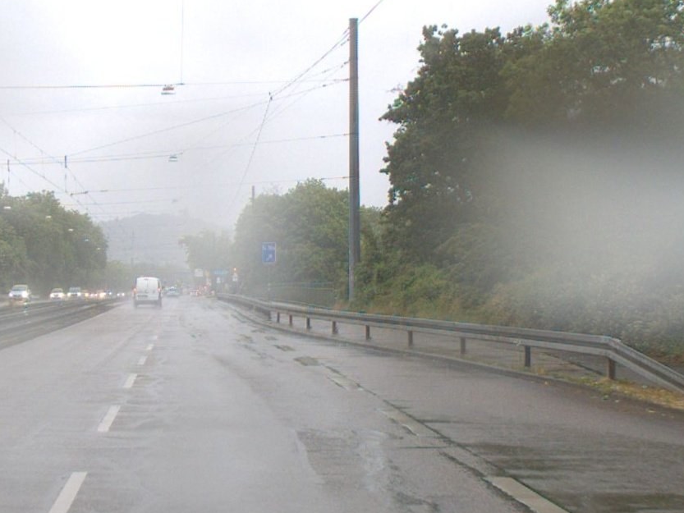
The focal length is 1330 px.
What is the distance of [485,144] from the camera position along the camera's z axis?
46.9 metres

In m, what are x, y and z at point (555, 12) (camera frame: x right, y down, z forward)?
(5.79, -6.34, 36.96)

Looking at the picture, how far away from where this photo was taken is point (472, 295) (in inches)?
1567

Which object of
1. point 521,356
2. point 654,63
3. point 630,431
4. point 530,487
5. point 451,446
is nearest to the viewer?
point 530,487

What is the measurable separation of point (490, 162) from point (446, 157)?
802cm

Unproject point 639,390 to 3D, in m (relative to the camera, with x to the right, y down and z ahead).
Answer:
(4.26, 1.84, 19.51)

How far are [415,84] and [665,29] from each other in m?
17.8

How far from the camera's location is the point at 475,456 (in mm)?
12612

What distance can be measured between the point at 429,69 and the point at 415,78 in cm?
89

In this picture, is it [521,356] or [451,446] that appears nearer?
[451,446]

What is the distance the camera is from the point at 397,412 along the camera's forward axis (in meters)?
16.7

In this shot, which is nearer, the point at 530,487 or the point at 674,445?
the point at 530,487

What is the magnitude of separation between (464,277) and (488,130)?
8636 mm

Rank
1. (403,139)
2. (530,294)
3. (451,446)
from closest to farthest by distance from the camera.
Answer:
1. (451,446)
2. (530,294)
3. (403,139)

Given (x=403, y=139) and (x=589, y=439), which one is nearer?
(x=589, y=439)

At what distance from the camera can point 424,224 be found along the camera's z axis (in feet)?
160

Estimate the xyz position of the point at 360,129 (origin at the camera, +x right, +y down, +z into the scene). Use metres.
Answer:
(0.77, -5.45, 60.17)

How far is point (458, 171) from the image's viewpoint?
49768 millimetres

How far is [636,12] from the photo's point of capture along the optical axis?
3493 cm

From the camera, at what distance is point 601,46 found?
34412 mm

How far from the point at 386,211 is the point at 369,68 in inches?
434

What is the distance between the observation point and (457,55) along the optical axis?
50.8m

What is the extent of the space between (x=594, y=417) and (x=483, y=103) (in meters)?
34.8
